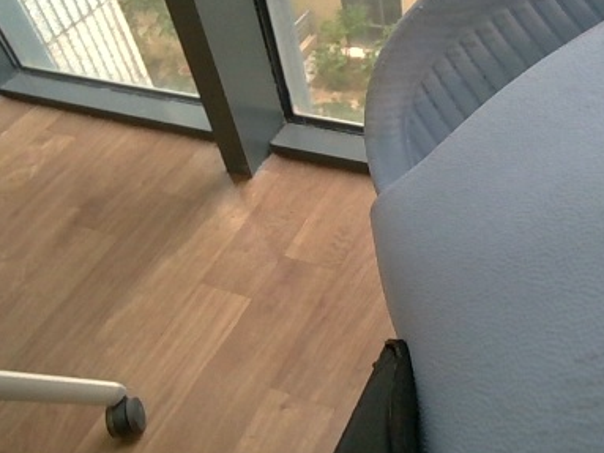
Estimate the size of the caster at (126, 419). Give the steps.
True size: about 5.6 cm
Edge pixels: (126, 396), (126, 438)
Size in the image = 438 - 396 = 42 px
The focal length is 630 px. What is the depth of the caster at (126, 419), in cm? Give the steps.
Depth = focal length * true size / size in the image = 630 * 5.6 / 42 = 84.0 cm
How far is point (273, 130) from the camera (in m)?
1.26
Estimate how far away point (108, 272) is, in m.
1.11
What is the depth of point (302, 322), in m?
0.97
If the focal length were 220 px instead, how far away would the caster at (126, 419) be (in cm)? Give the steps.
Depth = focal length * true size / size in the image = 220 * 5.6 / 42 = 29.3 cm
